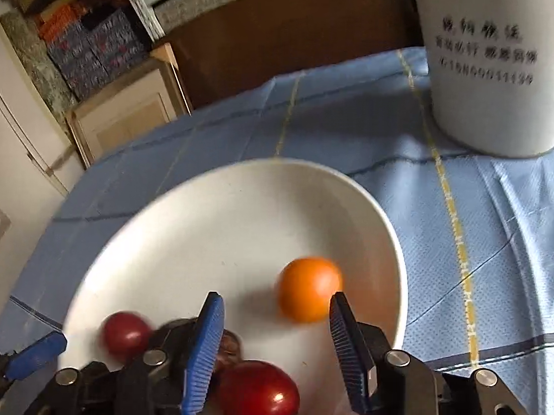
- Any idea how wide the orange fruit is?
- About 35 mm.
